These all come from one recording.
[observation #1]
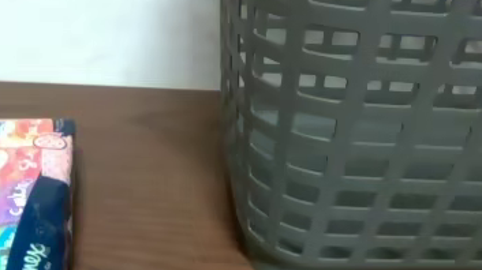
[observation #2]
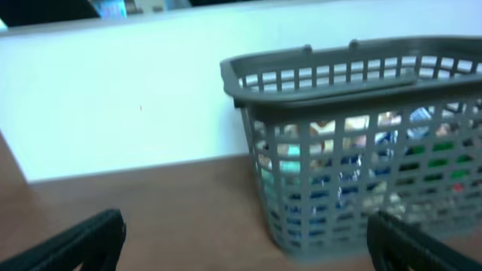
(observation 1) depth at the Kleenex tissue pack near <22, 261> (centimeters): 23.6
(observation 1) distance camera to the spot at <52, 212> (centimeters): 28.4
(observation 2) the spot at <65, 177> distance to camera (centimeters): 69.8
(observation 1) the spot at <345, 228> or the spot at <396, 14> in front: spot at <396, 14>
